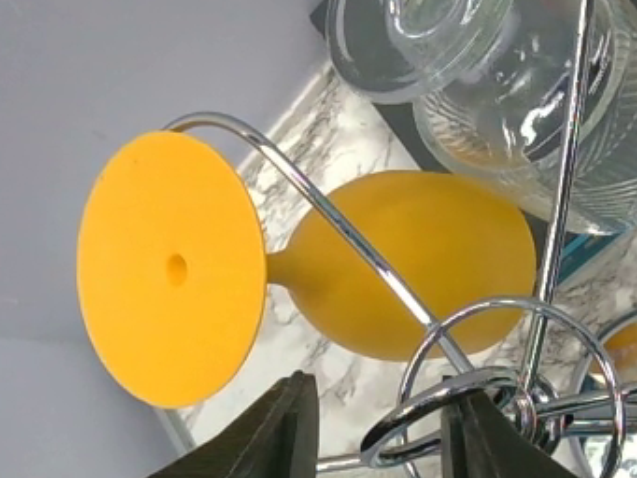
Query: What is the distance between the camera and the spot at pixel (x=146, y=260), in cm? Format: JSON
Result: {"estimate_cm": 21.7}
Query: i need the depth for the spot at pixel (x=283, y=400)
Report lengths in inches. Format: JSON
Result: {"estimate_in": 5.0}
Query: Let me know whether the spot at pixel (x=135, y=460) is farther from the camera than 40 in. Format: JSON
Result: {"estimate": false}
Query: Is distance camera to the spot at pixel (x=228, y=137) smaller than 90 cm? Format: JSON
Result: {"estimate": true}
